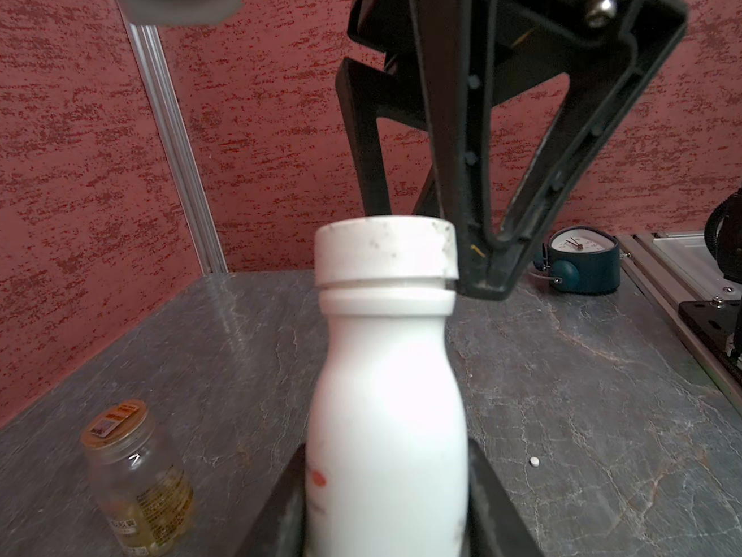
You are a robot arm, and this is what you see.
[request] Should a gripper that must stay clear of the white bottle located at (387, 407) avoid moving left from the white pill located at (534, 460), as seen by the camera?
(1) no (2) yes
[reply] 2
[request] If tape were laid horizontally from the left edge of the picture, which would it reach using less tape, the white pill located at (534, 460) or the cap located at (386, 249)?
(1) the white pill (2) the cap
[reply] 2
